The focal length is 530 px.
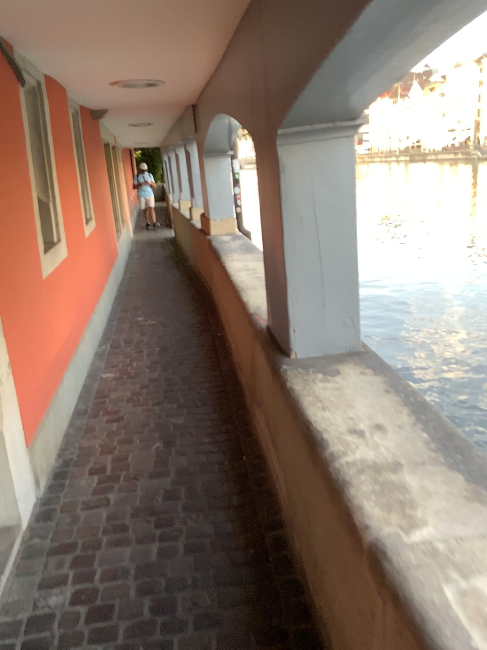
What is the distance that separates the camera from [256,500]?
2.31 meters

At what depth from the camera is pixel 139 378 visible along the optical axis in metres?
3.77

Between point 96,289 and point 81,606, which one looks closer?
point 81,606

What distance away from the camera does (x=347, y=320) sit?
2.15 m

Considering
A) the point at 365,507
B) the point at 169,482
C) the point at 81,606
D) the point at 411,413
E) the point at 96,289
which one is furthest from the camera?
the point at 96,289

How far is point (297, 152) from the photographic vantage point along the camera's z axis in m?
1.93

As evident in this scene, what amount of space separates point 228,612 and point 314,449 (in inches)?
26.0

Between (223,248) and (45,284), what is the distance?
213 centimetres

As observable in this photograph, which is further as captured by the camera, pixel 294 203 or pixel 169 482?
pixel 169 482

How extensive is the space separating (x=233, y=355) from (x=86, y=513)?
1338 millimetres

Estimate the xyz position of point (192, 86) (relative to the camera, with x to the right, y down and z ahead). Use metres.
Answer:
(-0.38, -1.72, 3.87)

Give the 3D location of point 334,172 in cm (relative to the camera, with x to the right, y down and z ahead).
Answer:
(33, -56, 197)

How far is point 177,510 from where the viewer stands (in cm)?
227

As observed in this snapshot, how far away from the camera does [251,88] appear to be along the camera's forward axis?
2.13 meters

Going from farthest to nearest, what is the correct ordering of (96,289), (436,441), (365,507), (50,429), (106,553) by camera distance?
1. (96,289)
2. (50,429)
3. (106,553)
4. (436,441)
5. (365,507)

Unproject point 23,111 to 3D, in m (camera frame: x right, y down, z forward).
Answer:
(-1.09, -1.04, 2.62)

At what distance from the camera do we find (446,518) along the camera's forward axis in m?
1.16

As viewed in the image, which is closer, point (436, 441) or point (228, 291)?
point (436, 441)

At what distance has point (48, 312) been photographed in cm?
293

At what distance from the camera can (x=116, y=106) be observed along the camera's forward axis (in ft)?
15.9

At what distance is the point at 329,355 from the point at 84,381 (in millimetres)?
2160

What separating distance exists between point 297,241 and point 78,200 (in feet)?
9.22

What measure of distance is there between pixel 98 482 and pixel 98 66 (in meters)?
2.28
